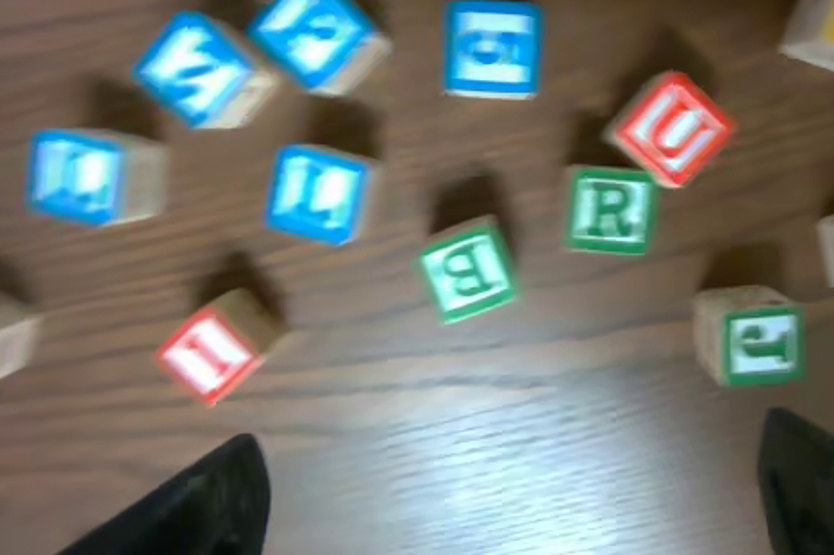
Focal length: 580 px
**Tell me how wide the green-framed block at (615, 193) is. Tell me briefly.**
Something like 3 cm.

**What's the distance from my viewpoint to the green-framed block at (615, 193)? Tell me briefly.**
Roughly 21 cm from the viewpoint.

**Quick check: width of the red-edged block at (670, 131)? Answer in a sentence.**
My estimate is 3 cm.

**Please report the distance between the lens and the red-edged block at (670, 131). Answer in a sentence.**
The camera is 20 cm from the red-edged block at (670, 131).

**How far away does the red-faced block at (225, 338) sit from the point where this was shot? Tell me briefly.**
Roughly 22 cm.

